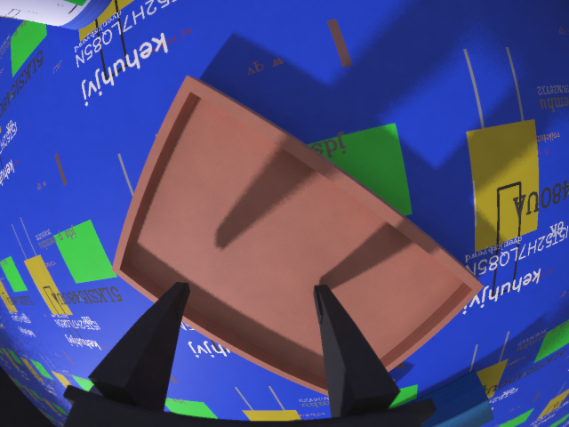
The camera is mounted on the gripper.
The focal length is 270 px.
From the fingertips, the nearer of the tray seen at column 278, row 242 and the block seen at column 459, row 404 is the tray.
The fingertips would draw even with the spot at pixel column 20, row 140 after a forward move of 2.0 inches.
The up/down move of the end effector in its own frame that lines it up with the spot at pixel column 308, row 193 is 1.9 inches up.
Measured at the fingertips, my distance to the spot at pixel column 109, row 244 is 3.9 inches.
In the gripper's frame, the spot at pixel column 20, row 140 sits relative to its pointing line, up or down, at 3.4 inches up.
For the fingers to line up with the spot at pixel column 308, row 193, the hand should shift 1.1 inches right.
